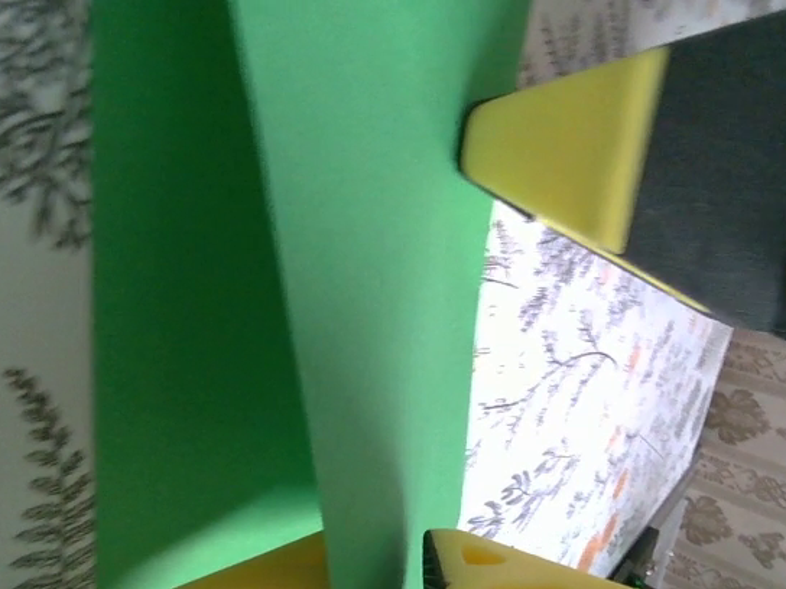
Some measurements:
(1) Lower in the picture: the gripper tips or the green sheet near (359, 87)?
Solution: the gripper tips
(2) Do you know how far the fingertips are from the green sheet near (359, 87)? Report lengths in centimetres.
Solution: 7.7 cm
